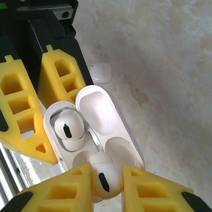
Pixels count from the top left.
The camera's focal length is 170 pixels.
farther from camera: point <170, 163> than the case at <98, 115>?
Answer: Yep.
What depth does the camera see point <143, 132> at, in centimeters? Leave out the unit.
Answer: 35.5
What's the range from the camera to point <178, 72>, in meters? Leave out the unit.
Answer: 0.392
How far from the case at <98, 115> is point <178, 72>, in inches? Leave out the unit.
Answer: 13.8
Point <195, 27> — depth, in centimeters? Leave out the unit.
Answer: 42.4
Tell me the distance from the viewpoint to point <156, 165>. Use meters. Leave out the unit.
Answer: 0.339
